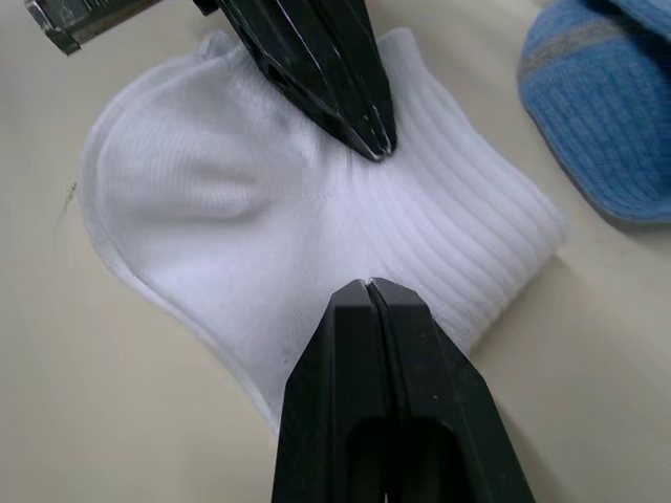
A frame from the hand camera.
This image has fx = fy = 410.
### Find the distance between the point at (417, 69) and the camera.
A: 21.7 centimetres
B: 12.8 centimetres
B

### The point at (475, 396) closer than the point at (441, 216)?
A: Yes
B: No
A

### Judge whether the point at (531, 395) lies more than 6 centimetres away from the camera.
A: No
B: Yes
B

